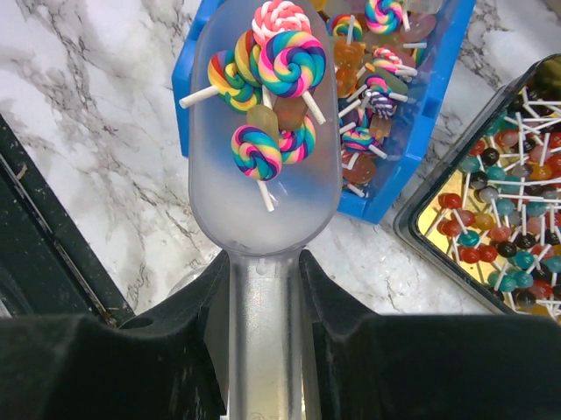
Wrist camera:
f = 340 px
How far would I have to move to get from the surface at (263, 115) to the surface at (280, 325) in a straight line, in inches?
Looks like 3.0 inches.
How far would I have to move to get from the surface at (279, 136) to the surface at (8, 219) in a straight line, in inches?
Looks like 12.4 inches.
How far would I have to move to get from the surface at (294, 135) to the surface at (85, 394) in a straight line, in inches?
Looks like 4.3 inches.
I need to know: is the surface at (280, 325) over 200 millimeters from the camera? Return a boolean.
False
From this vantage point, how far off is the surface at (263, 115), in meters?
Looks like 0.131 meters.
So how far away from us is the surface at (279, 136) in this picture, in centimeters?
I'd say 13.2 centimeters.
